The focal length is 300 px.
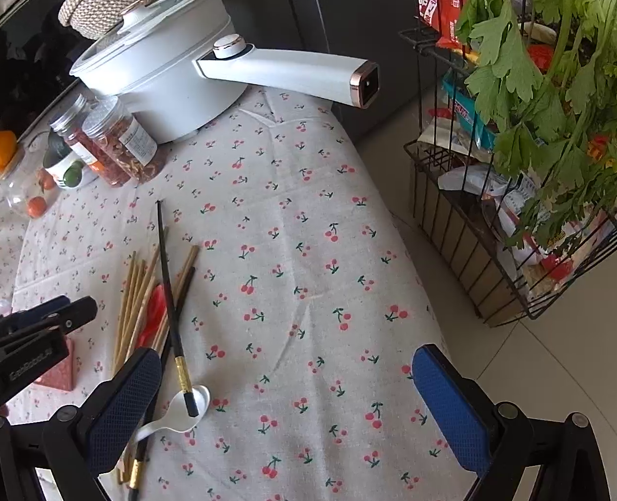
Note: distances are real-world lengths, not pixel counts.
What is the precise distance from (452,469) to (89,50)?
2.033 ft

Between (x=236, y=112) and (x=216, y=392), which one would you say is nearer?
(x=216, y=392)

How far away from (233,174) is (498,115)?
0.278m

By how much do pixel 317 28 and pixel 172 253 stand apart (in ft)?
1.427

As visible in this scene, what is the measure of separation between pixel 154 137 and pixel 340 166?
9.92 inches

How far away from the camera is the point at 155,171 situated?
1.163ft

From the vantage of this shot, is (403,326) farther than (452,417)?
Yes

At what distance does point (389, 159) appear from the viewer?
26.62 inches

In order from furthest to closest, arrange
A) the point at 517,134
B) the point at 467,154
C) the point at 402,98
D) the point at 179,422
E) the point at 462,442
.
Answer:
1. the point at 402,98
2. the point at 467,154
3. the point at 179,422
4. the point at 517,134
5. the point at 462,442

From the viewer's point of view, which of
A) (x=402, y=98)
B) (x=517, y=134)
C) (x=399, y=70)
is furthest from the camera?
(x=402, y=98)

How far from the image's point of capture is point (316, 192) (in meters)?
0.285

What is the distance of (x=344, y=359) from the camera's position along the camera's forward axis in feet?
0.682

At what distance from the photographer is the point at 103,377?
240mm

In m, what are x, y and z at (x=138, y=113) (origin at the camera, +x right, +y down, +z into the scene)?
(-0.207, -0.173, 0.303)

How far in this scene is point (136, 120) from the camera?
0.305 metres

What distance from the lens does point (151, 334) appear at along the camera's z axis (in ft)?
0.809

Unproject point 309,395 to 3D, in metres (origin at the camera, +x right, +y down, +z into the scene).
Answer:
(0.002, 0.106, 0.202)

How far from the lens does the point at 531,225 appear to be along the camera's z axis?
16.6 cm

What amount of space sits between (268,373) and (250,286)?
78mm

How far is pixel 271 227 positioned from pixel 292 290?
68mm

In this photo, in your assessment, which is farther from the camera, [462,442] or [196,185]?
[196,185]

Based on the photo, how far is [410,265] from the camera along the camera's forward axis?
0.792ft

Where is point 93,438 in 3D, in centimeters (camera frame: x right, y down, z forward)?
(-5.6, 4.9, 5.2)
